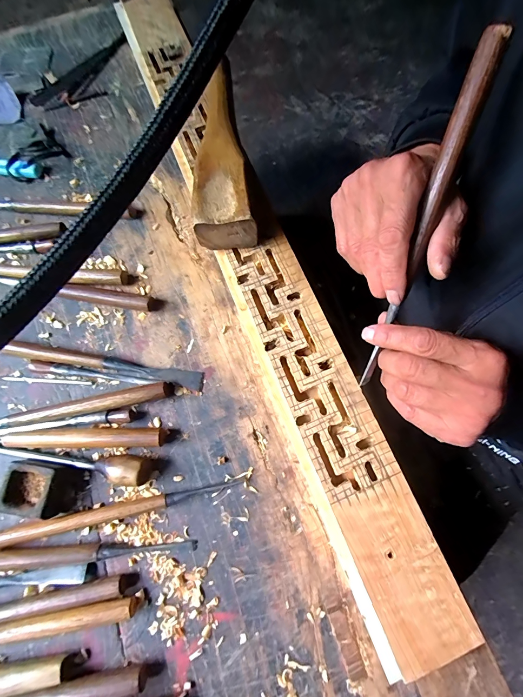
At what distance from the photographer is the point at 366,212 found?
0.771 ft

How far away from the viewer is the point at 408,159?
20.8 centimetres

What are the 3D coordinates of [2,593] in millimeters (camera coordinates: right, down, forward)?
(-235, 224, 308)

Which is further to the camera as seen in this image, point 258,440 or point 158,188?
point 158,188

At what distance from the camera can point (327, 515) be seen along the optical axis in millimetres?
278

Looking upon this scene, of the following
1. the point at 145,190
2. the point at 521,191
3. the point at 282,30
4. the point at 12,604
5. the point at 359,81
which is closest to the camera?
the point at 521,191

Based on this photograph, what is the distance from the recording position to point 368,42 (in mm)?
1212

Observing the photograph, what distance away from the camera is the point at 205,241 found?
1.116ft

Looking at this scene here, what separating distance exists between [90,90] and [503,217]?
585 millimetres

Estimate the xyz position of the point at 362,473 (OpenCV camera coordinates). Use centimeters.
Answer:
(9.2, 11.4, 28.2)

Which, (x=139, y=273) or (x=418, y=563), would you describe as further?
(x=139, y=273)

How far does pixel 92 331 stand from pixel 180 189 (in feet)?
0.710

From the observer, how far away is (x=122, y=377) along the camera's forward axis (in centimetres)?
35.5

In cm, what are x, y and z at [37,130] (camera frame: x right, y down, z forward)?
(-31.4, -30.9, 46.3)

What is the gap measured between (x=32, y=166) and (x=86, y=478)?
405mm

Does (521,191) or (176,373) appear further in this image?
(176,373)

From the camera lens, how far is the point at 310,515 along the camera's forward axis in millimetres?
303

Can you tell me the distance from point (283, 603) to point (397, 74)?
1600 mm

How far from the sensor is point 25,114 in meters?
0.483

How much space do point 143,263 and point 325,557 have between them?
0.375 meters

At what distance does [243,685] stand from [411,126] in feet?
1.787

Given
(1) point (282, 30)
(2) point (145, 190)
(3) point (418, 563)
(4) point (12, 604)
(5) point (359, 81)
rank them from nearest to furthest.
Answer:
(3) point (418, 563) → (4) point (12, 604) → (2) point (145, 190) → (5) point (359, 81) → (1) point (282, 30)

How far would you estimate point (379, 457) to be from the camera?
11.25 inches
